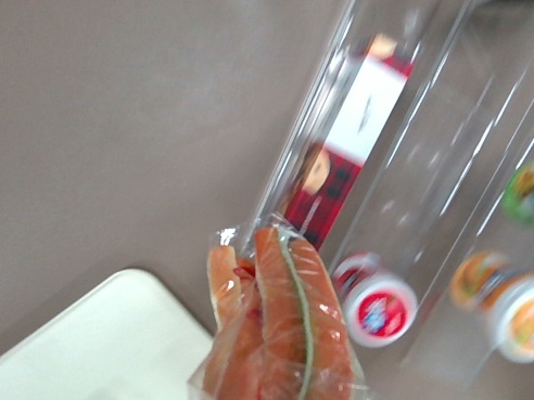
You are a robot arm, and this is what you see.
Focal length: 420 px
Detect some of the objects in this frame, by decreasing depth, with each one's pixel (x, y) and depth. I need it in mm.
- red plaid snack package: [332, 164]; 352 mm
- small bottle with white cap: [378, 306]; 331 mm

